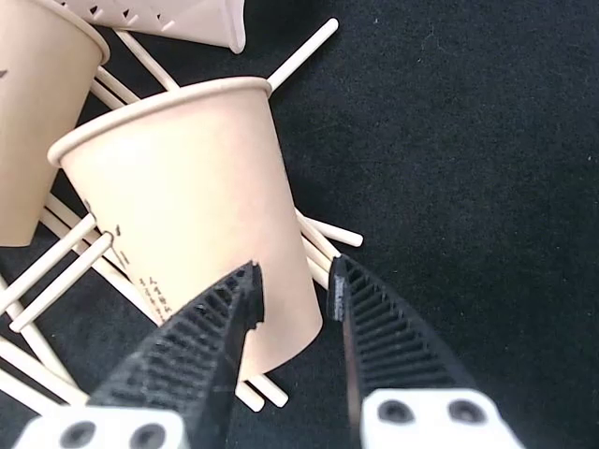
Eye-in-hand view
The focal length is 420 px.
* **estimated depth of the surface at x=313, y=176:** 197 millimetres
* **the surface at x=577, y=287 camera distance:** 188 millimetres
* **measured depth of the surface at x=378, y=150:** 198 millimetres
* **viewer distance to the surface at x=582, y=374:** 183 millimetres
